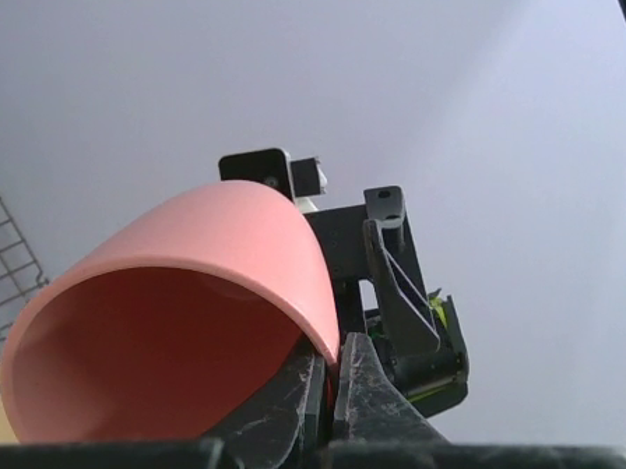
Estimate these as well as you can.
distance camera to point 312,279	14.1 centimetres
depth to point 134,184	73.6 centimetres
closer to camera (point 173,406 vs point 509,106)	point 173,406
point 80,71 camera distance	72.7 centimetres
